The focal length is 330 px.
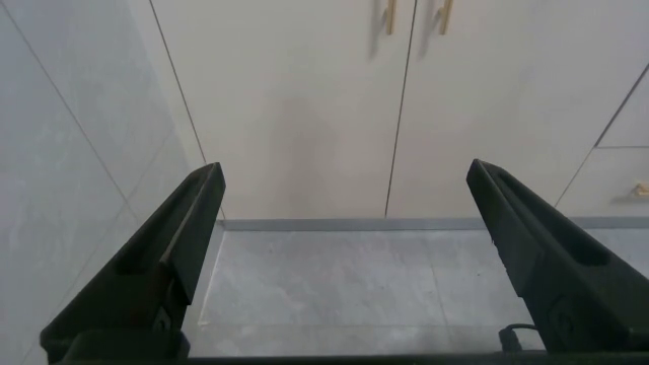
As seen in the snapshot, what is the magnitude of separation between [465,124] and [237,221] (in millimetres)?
592

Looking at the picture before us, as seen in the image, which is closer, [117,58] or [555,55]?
[117,58]

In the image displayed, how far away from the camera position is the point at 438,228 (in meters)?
0.90

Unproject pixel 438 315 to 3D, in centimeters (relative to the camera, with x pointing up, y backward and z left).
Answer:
(-29.1, -73.1, -25.8)

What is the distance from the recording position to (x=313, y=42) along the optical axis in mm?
522

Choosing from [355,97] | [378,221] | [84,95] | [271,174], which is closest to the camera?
[84,95]

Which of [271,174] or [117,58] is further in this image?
[271,174]

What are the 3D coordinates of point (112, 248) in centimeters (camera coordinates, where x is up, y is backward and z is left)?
(-9.0, -45.9, 29.3)

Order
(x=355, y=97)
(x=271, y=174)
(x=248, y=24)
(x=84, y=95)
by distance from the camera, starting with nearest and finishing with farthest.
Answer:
(x=84, y=95), (x=248, y=24), (x=355, y=97), (x=271, y=174)

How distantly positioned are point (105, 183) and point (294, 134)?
322 mm

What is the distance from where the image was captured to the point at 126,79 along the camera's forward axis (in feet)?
1.60

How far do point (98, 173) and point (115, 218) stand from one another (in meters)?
0.07

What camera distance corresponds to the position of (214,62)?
54.6 cm

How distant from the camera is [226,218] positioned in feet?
2.63

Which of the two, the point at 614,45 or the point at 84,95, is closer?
the point at 84,95

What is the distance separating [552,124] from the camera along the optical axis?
0.63 metres

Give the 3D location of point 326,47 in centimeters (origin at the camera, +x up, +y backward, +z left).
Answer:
(22.0, -52.8, -0.6)

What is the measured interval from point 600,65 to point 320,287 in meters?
0.69

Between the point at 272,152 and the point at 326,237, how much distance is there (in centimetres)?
32.5

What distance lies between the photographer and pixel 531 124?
626 millimetres

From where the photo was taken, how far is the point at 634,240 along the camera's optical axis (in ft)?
2.88

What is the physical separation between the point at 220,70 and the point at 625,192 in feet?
3.00

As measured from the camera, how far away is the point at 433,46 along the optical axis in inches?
20.68
